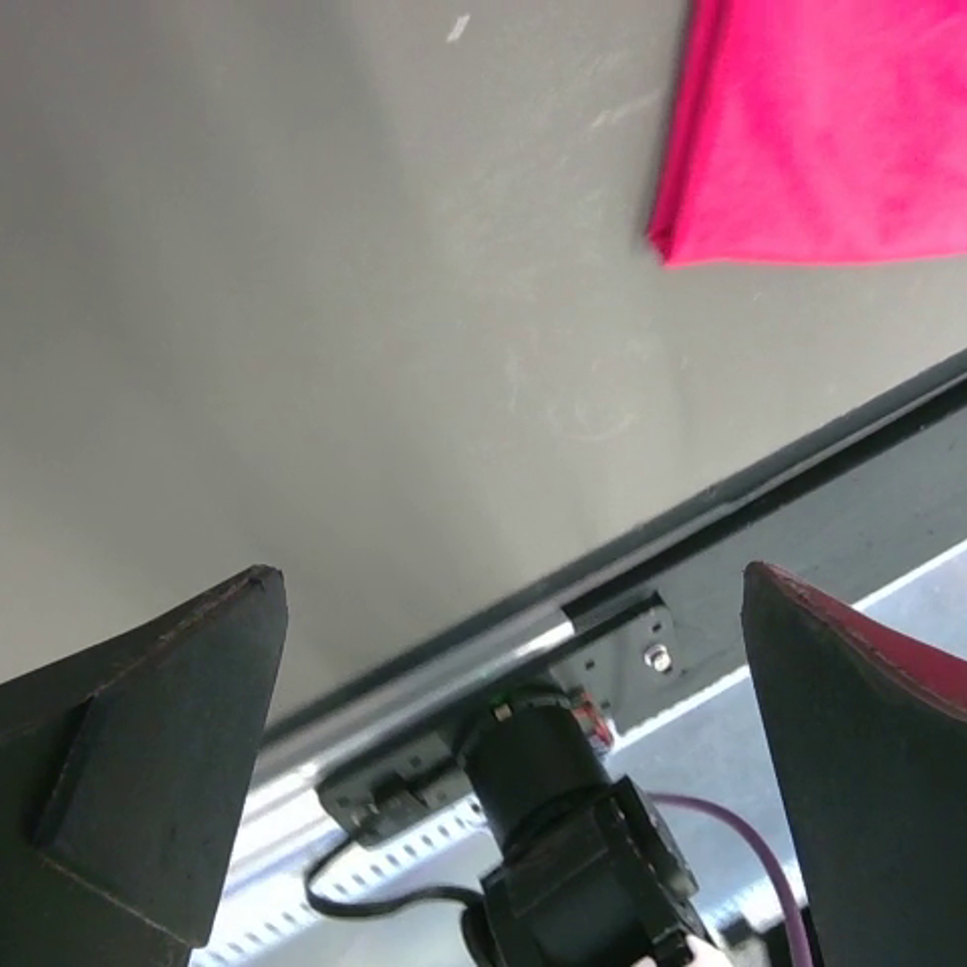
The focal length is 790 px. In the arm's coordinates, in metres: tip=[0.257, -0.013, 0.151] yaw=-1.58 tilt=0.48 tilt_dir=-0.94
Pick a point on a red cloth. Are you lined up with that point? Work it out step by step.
Red cloth: at (847, 129)
Spot straight below the gripper: (348, 320)
Error right in the picture ≈ 0.180 m
Error up in the picture ≈ 0.048 m
Picture right, in the arm's axes = (cos(yaw), sin(yaw)) = (cos(-1.58), sin(-1.58)) = (-0.009, -1.000)
Picture up, in the arm's axes = (-sin(yaw), cos(yaw)) = (1.000, -0.009)
Move = error right × picture right + error up × picture up = 0.180 × (-0.009, -1.000) + 0.048 × (1.000, -0.009) = (0.046, -0.180) m
New position = tip + move = (0.257, -0.013) + (0.046, -0.180) = (0.303, -0.193) m
Length of the move = √(0.046² + (-0.180)²) = 0.186 m
Lined up (within 0.02 m)? 0.186 ≥ 0.02, so no
